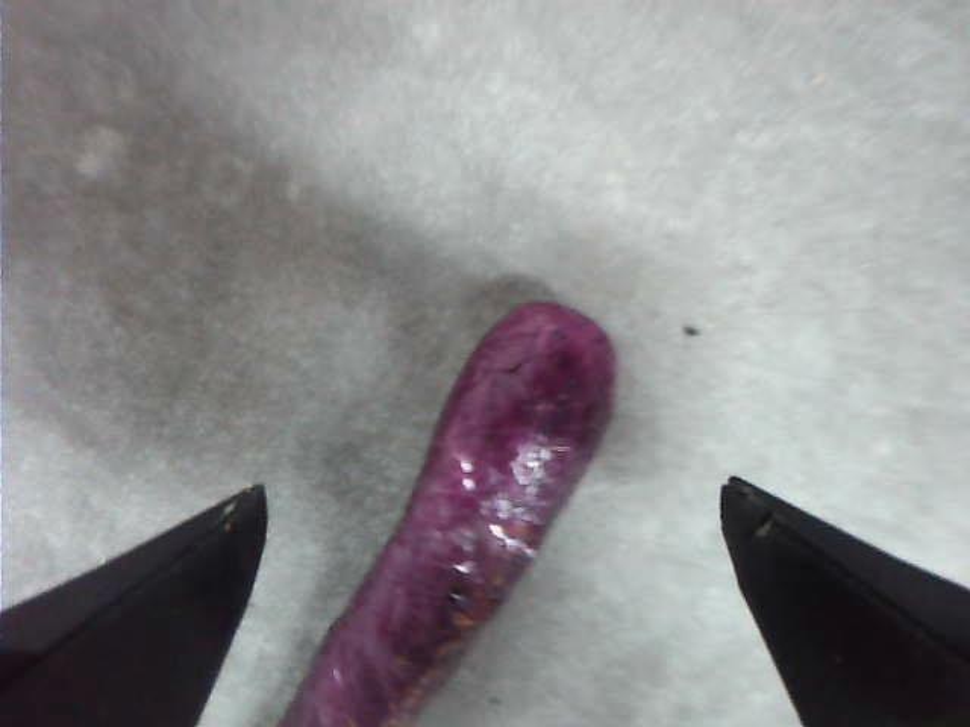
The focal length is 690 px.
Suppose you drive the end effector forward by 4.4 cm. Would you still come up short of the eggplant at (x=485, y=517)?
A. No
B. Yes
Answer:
A. No
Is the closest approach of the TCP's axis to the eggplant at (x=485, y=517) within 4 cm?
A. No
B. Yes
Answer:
B. Yes
